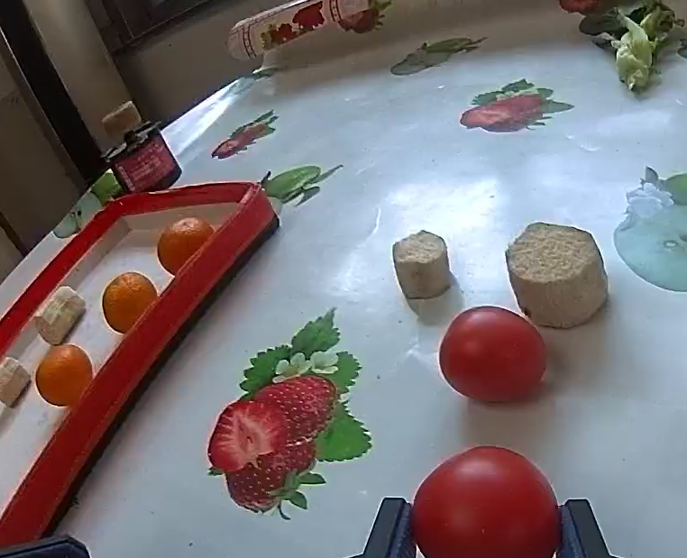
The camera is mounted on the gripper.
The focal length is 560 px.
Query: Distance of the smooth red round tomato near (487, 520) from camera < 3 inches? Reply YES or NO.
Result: NO.
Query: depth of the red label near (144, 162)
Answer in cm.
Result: About 48.9 centimetres.
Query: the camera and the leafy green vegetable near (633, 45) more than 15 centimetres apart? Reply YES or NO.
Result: YES.
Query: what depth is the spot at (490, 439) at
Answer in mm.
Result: About 168 millimetres.
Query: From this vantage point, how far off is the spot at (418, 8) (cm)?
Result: About 53.3 centimetres.
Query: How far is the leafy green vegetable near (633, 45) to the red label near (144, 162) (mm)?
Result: About 414 millimetres.
